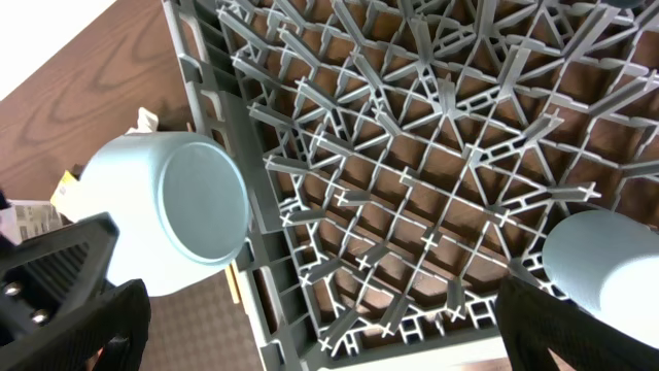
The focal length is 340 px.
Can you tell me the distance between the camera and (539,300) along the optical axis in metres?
0.07

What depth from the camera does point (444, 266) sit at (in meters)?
0.32

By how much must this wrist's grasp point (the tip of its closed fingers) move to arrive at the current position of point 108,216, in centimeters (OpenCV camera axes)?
(-12.8, -1.5, 10.0)

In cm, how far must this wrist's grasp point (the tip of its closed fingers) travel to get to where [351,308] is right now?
25.8

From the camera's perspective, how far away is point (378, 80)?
325mm

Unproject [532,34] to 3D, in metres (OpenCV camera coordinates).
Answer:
(0.184, -0.133, 0.295)

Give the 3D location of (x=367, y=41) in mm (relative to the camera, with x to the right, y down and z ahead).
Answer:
(42, -147, 346)

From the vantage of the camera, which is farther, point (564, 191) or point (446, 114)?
point (446, 114)

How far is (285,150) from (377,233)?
0.14 meters

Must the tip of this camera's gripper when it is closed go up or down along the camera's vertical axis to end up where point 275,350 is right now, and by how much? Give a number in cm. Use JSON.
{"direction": "down", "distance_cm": 11.3}

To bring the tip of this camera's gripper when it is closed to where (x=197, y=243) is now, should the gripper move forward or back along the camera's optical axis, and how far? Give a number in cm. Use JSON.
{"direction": "forward", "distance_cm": 11.0}

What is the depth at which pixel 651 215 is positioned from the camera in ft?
0.87

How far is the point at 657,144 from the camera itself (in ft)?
0.85

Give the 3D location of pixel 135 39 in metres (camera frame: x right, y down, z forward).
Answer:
(-0.285, -0.215, 0.495)

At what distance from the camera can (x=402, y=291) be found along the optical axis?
0.34 metres

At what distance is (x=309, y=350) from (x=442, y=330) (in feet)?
0.43

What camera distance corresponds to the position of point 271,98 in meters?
0.39

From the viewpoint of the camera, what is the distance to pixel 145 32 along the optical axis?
48.7cm

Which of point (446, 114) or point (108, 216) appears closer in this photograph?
point (108, 216)

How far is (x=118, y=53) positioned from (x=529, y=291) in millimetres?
606

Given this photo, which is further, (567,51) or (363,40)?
(363,40)

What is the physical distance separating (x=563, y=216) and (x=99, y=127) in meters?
0.61

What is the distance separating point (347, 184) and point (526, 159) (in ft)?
0.56

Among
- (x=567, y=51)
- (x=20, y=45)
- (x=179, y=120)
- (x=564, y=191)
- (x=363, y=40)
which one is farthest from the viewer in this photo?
(x=20, y=45)

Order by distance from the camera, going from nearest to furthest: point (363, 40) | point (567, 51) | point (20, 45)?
1. point (567, 51)
2. point (363, 40)
3. point (20, 45)

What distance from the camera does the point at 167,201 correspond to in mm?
196

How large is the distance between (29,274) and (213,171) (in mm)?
118
